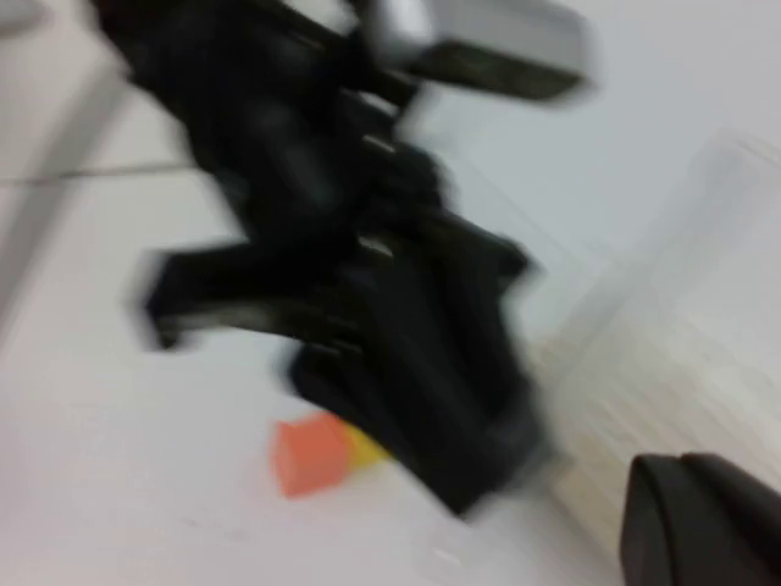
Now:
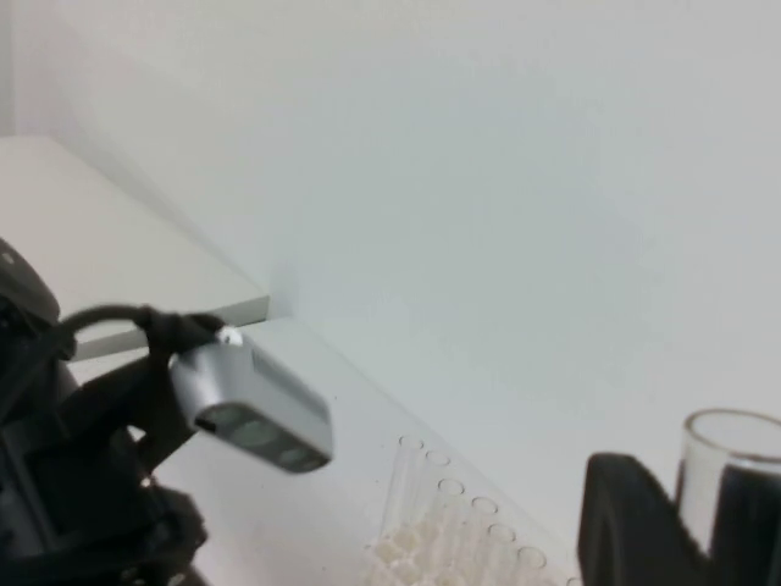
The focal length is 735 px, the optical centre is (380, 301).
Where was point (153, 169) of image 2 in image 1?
out of view
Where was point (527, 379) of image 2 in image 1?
[669, 178]
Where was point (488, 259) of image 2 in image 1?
[642, 43]
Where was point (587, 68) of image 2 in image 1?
out of view
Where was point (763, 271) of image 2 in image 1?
out of view
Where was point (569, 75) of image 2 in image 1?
out of view
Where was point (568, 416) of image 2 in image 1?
[710, 218]
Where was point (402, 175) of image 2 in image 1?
out of view
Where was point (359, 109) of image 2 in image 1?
out of view
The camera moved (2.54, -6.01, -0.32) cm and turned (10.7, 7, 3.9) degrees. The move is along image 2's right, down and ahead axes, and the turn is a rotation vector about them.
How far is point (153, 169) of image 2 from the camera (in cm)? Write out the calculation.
Same point in image 1: out of view, so can't triangulate
Estimated depth ≈ 95.8 cm
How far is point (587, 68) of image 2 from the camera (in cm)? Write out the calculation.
Same point in image 1: out of view, so can't triangulate
Estimated depth ≈ 50.8 cm
